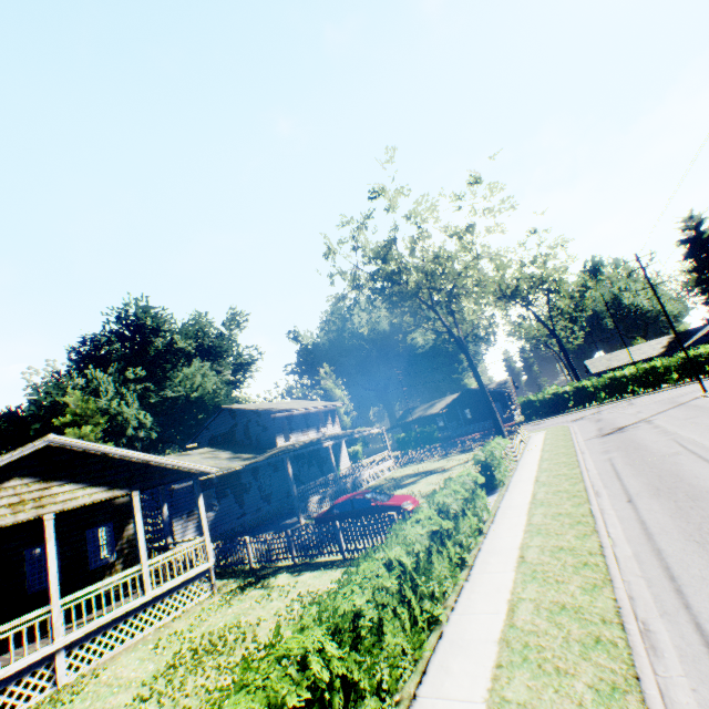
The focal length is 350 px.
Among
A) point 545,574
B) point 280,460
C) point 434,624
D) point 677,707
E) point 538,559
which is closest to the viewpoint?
point 677,707

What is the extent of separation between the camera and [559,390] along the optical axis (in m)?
44.2

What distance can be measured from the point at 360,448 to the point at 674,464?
47.9m

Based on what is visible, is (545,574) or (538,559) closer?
(545,574)

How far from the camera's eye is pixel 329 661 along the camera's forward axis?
4.70 m

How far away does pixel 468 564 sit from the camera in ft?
31.4

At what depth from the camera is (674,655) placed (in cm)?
507

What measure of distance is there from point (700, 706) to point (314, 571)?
11.0 meters

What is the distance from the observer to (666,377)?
132ft

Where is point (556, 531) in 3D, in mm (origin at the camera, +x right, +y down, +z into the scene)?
(5734, 5012, 10055)

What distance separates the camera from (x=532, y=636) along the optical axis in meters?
6.11

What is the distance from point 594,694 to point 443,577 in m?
3.67

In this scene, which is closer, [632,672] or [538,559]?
[632,672]

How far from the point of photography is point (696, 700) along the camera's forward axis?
434 centimetres

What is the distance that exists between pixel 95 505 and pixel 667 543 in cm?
2027

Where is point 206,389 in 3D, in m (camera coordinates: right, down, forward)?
(-16.65, 3.93, 39.91)

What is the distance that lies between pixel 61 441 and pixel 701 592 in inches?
627

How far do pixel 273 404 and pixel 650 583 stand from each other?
104ft

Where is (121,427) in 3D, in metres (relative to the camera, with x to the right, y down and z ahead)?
(-25.61, 7.97, 38.94)

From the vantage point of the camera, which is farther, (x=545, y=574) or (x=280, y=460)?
(x=280, y=460)

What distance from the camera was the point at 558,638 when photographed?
19.3 feet

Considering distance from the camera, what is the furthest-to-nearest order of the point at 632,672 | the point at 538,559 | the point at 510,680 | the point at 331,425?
the point at 331,425
the point at 538,559
the point at 510,680
the point at 632,672

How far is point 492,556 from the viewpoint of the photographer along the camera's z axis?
31.6ft
